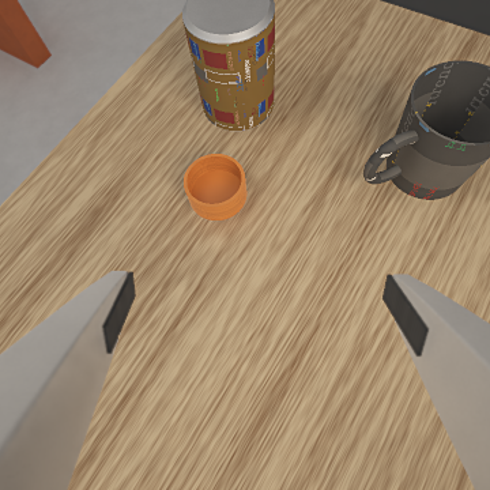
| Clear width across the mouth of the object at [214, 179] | 49mm |
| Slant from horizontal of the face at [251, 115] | 90 degrees |
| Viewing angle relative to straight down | 23 degrees |
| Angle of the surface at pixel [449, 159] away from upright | 3 degrees |
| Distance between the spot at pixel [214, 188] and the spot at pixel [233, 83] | 92mm |
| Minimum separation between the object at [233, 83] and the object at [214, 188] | 44mm |
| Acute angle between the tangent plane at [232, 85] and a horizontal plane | 90 degrees |
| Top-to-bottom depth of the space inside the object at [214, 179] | 22mm |
